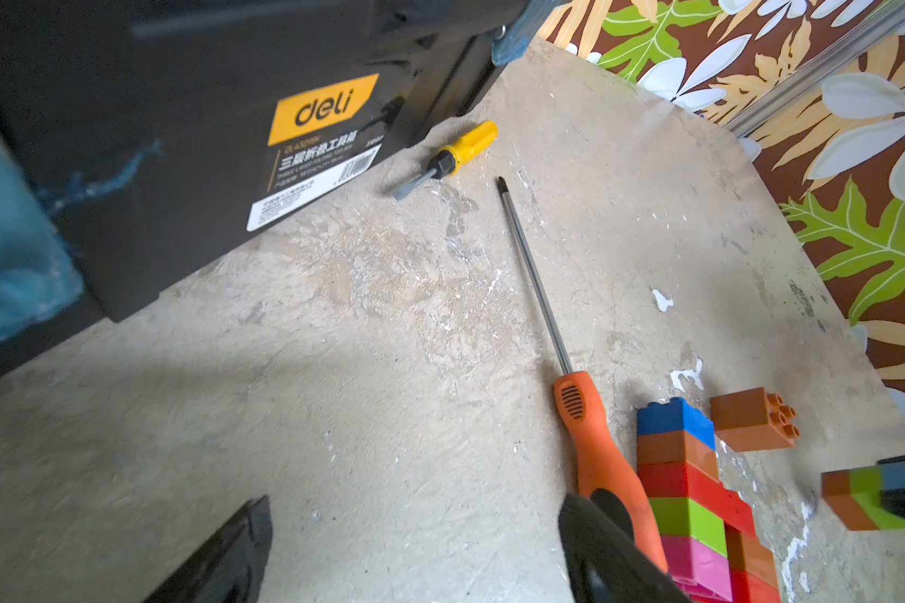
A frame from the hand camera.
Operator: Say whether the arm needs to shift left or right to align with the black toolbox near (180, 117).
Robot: Left
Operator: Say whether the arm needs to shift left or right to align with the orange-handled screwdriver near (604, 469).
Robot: Right
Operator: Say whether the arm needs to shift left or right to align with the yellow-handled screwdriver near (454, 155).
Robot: Right
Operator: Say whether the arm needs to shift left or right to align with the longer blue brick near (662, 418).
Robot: Right
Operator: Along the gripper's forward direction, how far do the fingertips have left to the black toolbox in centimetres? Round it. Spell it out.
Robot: Two centimetres
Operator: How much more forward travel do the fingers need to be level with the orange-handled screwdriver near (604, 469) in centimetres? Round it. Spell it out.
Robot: Seven centimetres
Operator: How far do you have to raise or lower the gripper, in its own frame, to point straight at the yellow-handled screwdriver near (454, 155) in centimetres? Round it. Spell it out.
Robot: Up seven centimetres
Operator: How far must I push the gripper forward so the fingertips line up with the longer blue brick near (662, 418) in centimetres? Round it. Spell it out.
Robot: Twelve centimetres
